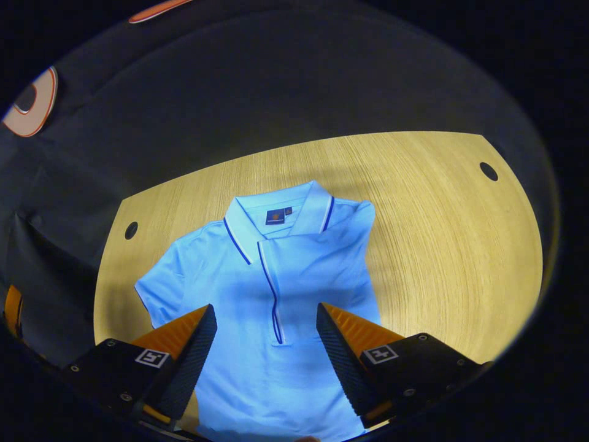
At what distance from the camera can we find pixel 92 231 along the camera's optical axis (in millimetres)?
364

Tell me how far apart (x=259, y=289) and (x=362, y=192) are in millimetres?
223

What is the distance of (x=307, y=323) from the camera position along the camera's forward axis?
7.92 inches

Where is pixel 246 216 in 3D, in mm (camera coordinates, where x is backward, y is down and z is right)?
(-298, -8, -74)

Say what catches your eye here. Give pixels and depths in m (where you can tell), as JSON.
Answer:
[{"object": "light blue polo shirt", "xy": [272, 288], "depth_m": 0.232}, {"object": "wooden table", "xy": [450, 245]}]

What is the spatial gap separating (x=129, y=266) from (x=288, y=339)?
1.245 feet

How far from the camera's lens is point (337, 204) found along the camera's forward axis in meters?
0.280

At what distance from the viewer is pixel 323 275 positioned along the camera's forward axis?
0.229 meters

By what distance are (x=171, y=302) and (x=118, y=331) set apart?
0.211m

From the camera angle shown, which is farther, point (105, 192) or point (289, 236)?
point (105, 192)

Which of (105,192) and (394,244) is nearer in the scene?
(394,244)

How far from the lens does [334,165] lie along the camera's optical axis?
336 mm

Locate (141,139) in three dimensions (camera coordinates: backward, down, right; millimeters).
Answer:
(-251, -178, -273)

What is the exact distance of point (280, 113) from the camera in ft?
0.964

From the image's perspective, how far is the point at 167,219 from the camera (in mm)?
354

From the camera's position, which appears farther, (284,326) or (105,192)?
(105,192)

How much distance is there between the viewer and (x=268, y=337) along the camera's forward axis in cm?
20.0

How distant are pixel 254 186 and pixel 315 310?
0.254 metres
